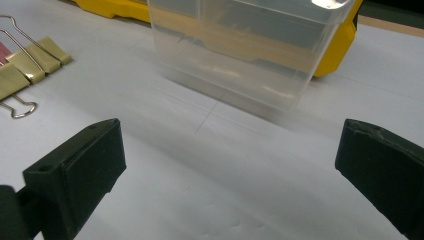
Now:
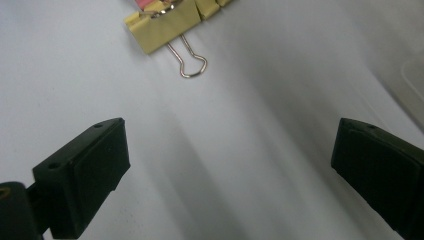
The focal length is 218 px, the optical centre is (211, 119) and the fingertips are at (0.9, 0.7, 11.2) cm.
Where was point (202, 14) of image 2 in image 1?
[30, 78]
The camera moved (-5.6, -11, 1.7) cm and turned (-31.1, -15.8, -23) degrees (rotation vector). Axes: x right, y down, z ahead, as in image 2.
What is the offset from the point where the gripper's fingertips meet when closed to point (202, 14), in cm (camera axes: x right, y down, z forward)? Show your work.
Same point in image 1: (30, 78)
Lens distortion: small
With the camera's turn undone = (30, 78) rotated by (31.1, 15.8, 23) degrees = (127, -128)
Shift in y = -128 - 14 = -142 px
Pixels from centre = -128 - 119 = -247 px
Depth = (focal length * move down - pixels from centre * move ahead) / shift = (218 * (-11) - (-247) * 1.7) / (-142) = (-2398 - (-419.9)) / (-142) = -1978.1 / (-142) = 13.9 cm
Right of the camera = (x - centre x) * depth / focal length = (202 - 211) * 13.9 / 218 = -0.6 cm
Down from the camera = (y - centre y) * depth / focal length = (14 - 119) * 13.9 / 218 = -6.7 cm
Offset = (right, down, depth) - fingertips = (-0.6, -6.7, 13.9) - (0.9, 0.7, 11.2) = (-1.5, -7.4, 2.7) cm
Would closing now pinch that exact spot? no
